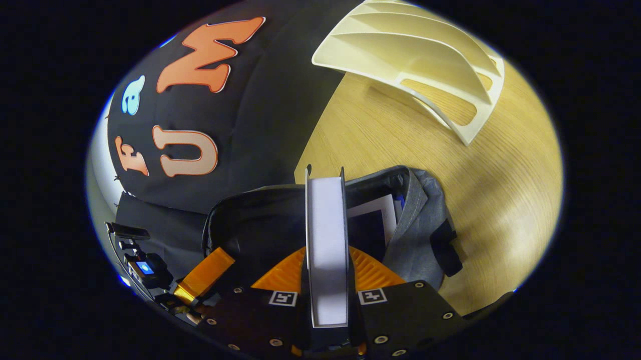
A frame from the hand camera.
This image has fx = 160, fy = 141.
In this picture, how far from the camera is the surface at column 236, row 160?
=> 591 mm.
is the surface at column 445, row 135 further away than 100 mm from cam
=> Yes.
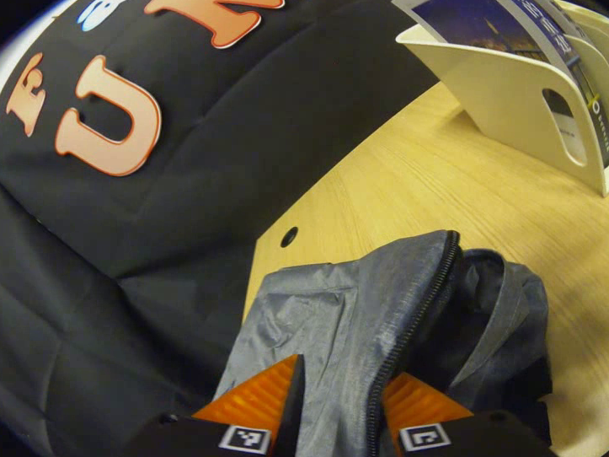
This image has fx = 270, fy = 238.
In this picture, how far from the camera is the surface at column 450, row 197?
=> 288 mm.
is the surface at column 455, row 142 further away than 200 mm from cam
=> Yes.
